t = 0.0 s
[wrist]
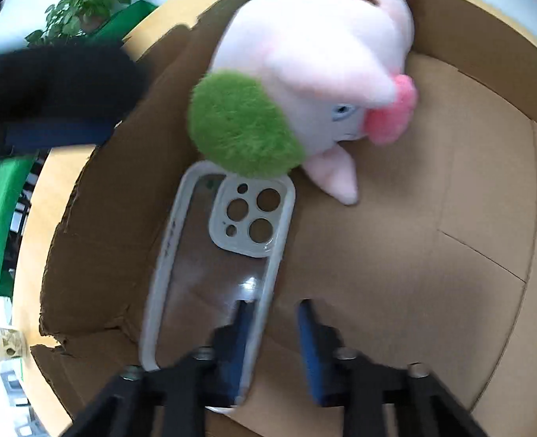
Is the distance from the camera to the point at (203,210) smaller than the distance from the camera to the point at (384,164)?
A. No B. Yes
A.
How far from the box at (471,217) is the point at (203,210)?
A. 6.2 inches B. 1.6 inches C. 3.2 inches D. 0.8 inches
A.
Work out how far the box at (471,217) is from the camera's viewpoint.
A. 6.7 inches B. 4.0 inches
B.
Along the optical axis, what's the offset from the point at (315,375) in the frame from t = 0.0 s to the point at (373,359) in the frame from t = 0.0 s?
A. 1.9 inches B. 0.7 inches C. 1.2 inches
C.
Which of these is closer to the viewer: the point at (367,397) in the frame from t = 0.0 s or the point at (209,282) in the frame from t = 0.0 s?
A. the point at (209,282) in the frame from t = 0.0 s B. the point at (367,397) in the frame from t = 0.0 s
B.
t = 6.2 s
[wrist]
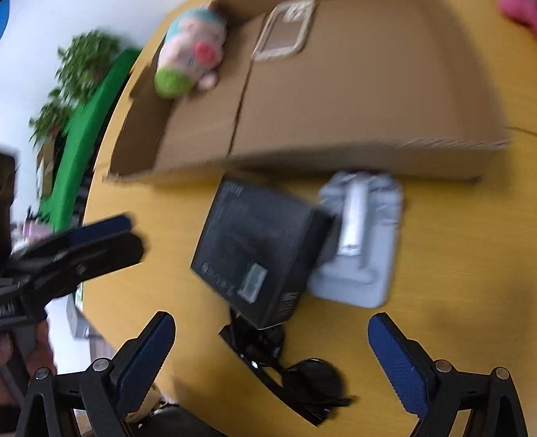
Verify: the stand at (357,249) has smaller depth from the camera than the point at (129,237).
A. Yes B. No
B.
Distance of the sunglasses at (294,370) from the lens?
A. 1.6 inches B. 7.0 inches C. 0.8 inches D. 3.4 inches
B.
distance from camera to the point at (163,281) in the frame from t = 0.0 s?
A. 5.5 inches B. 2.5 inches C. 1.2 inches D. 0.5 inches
A.
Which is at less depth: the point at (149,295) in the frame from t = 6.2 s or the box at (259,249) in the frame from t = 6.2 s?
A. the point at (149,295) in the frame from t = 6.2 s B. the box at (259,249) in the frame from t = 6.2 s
B.
